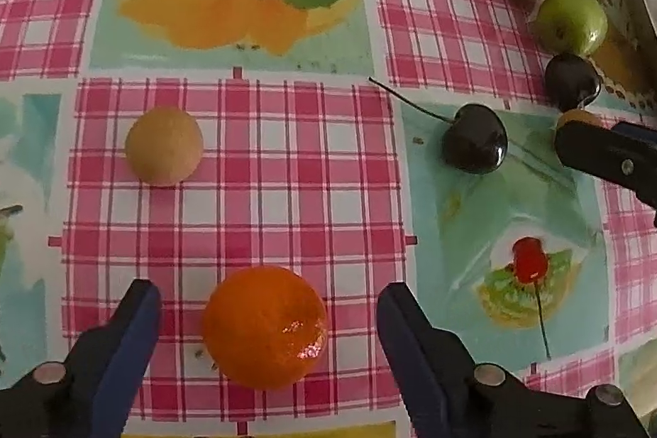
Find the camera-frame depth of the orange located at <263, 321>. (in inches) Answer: Estimated at 4.5 inches.
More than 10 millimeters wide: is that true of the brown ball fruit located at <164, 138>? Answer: yes
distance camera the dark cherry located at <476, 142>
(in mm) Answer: About 151 millimeters.
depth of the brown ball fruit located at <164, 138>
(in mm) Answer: It's about 133 millimeters away.
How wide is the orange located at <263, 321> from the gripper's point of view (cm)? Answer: Somewhere near 3.6 centimeters.
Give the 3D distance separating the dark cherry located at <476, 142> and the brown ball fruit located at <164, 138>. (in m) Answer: Around 0.112 meters.
